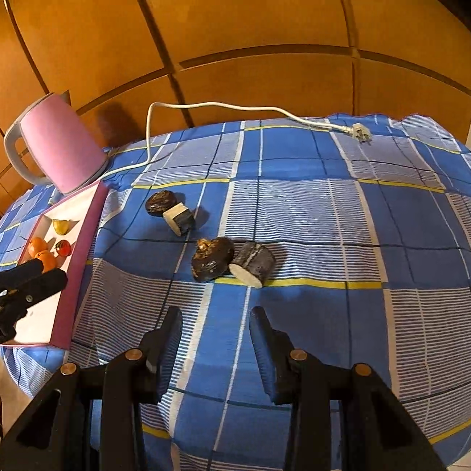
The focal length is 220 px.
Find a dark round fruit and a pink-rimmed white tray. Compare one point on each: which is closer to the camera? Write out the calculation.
Dark round fruit: pixel (160, 203), depth ≈ 28.0 cm
Pink-rimmed white tray: pixel (75, 290), depth ≈ 23.7 cm
Depths: 23.7 < 28.0
Closer to the camera: pink-rimmed white tray
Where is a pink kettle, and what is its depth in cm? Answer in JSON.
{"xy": [62, 150], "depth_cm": 34.7}
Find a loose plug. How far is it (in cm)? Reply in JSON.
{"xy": [360, 137], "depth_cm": 29.0}
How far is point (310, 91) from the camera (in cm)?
33.9
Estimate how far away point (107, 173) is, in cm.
40.2
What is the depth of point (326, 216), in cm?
22.7
